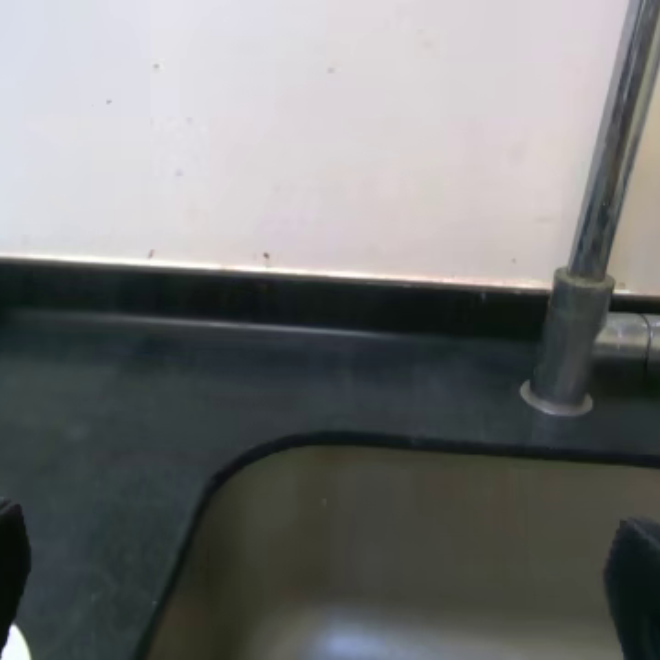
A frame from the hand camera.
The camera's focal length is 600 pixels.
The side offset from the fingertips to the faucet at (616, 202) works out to 166 mm to the right.
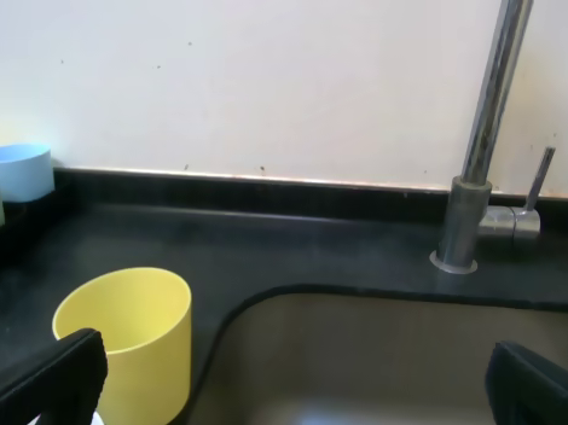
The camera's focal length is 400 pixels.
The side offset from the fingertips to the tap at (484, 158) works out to 162 mm to the right.
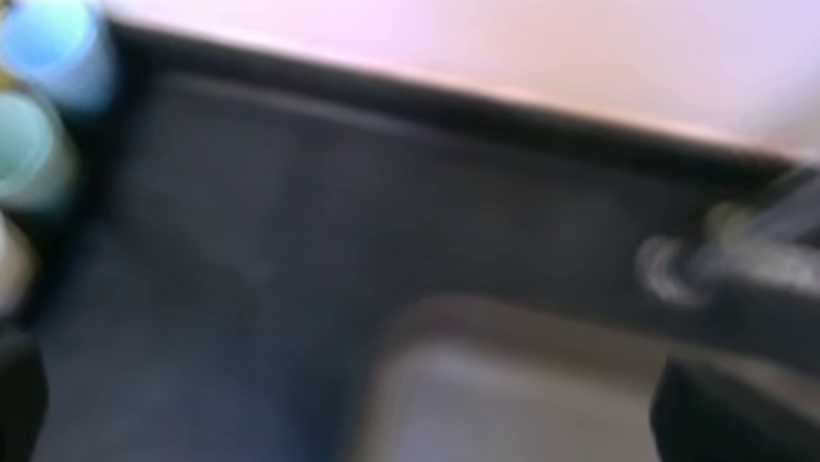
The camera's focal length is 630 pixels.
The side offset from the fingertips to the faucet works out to 287 mm to the right.
